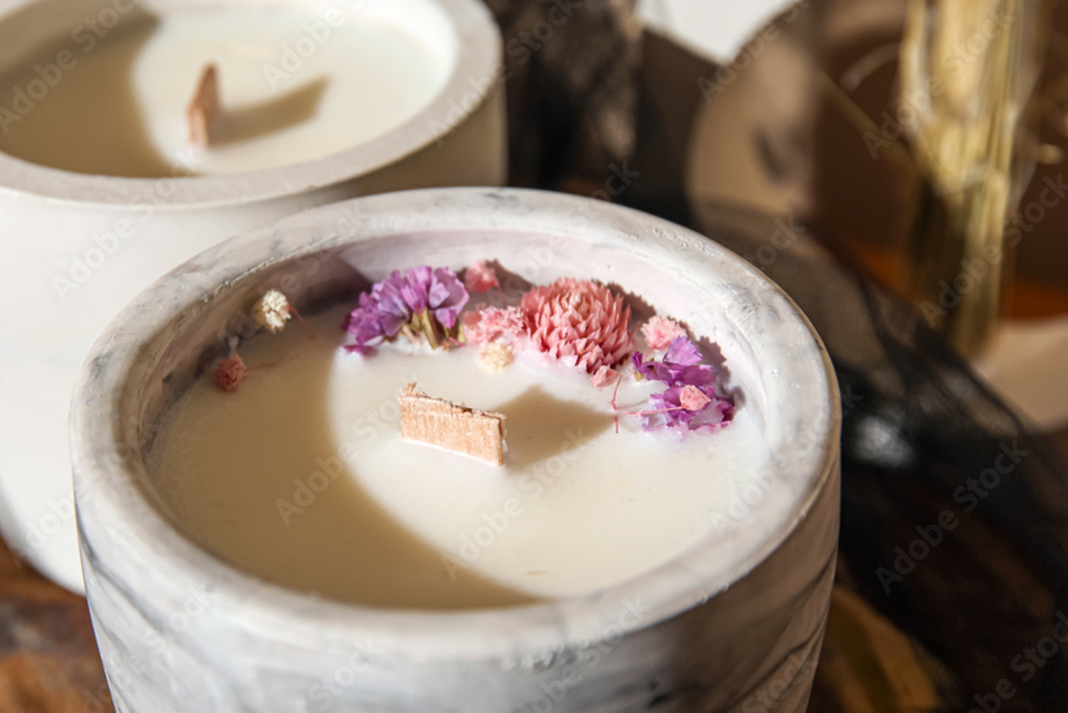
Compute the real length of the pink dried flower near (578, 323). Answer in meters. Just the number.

0.015

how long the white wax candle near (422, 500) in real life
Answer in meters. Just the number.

0.073

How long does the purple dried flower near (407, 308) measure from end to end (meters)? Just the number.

0.016

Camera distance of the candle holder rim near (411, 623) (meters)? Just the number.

0.185

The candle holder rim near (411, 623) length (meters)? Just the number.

0.083

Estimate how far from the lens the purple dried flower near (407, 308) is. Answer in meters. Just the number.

0.235

